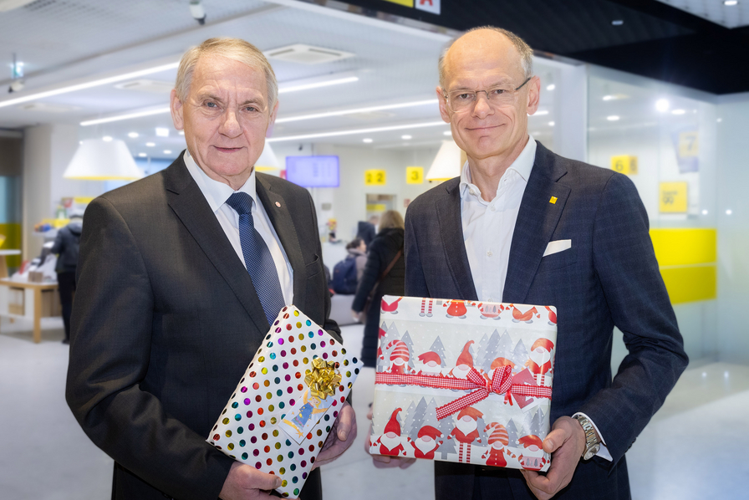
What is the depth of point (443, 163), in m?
4.770
